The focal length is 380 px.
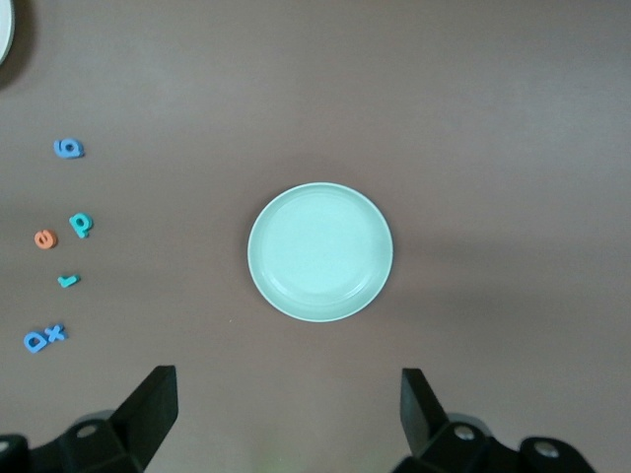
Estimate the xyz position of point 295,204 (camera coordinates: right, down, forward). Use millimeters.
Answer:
(-31, -46, 523)

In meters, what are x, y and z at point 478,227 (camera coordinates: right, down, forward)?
(0.228, -0.015, 0.540)

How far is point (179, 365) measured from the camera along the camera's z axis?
589 mm

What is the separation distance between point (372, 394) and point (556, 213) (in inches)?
15.12

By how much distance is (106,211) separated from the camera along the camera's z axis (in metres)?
0.534

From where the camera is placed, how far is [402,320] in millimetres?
572

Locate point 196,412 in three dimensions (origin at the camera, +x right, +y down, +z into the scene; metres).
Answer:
(-0.194, 0.280, 0.607)

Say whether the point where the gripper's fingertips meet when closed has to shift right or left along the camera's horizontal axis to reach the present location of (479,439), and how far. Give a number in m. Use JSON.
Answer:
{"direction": "right", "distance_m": 0.054}

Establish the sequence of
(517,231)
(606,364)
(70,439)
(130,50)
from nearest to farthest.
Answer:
(70,439) < (130,50) < (517,231) < (606,364)

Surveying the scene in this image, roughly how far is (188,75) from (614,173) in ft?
1.948

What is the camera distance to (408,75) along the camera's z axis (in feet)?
1.624

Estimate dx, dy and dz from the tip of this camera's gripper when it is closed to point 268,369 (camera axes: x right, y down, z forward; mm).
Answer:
(-66, 143, 426)

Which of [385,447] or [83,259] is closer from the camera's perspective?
[83,259]

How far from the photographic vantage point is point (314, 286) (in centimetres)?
55.3

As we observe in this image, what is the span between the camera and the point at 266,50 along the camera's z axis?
48.8 cm

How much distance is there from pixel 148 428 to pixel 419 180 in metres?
0.468

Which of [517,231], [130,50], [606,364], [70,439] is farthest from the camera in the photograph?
[606,364]

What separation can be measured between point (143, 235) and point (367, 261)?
0.321 m

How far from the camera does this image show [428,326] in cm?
57.4

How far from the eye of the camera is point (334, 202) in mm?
525

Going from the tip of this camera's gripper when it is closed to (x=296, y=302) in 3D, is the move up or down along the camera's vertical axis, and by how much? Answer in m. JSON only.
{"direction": "down", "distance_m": 0.033}

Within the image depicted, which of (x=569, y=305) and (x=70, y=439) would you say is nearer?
(x=70, y=439)

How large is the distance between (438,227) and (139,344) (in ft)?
1.575

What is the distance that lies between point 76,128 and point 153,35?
0.162m

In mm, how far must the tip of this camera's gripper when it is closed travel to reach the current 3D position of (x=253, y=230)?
365

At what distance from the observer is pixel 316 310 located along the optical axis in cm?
55.1

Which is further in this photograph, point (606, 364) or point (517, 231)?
point (606, 364)
